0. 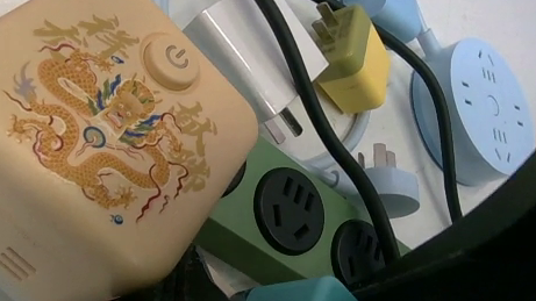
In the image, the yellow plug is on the right.
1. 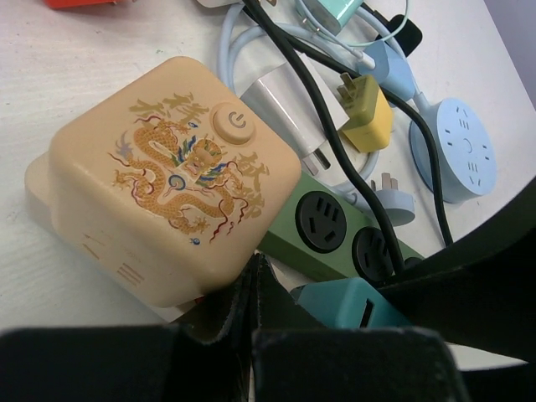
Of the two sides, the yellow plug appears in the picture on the right.
